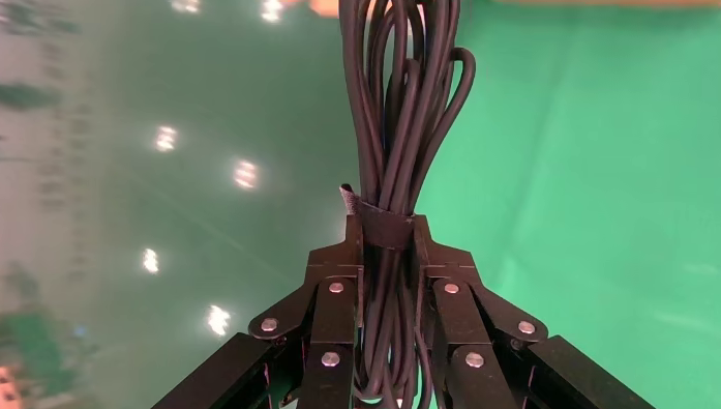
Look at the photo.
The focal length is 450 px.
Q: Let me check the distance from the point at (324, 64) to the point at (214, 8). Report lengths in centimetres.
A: Somewhere around 24.6 centimetres.
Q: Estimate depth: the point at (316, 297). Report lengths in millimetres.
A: Looks like 123 millimetres.
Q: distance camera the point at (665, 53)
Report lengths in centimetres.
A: About 32.4 centimetres from the camera.
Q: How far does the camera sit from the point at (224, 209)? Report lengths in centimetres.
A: Approximately 66.7 centimetres.
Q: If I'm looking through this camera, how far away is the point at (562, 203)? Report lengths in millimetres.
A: The point at (562, 203) sits about 371 millimetres away.
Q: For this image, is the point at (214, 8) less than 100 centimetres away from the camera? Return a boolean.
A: true
